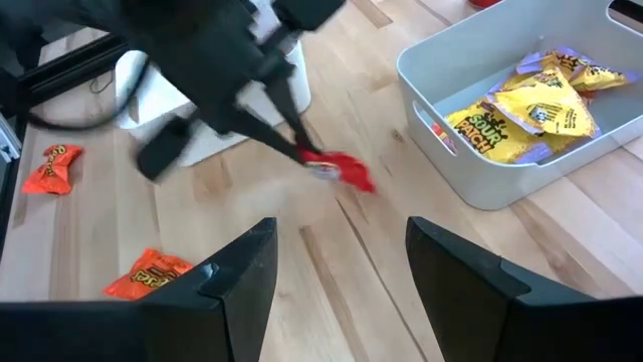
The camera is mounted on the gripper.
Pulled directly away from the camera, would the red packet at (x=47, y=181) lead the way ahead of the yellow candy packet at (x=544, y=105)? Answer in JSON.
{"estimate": "yes"}

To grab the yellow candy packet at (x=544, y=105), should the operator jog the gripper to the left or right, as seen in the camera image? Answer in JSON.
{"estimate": "right"}

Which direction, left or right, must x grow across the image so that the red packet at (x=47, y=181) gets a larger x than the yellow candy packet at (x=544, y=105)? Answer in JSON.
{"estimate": "left"}

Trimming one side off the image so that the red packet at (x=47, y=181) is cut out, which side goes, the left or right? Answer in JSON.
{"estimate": "left"}

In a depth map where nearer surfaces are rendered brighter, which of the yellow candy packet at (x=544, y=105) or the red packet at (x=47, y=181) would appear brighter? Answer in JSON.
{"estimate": "the yellow candy packet"}

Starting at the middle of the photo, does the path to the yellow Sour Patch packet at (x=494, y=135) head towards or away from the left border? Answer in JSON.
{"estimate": "away from"}

